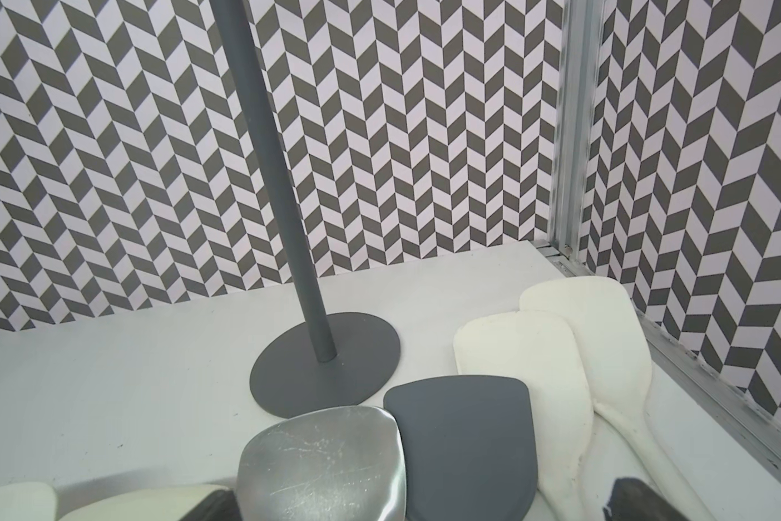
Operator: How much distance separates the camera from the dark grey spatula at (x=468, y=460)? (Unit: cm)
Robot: Roughly 19.7 centimeters from the viewpoint.
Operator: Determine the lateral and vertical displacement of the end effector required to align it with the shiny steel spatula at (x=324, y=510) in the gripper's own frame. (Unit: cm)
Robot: 3.6 centimeters left and 8.8 centimeters down should do it.
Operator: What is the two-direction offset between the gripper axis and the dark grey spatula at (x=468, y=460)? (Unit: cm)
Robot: To line the gripper up with the dark grey spatula at (x=468, y=460) in its own frame, it should move 3.8 centimeters right and 7.7 centimeters down.
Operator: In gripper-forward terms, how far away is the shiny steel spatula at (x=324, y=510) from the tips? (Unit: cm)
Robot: Around 5.6 centimeters forward.
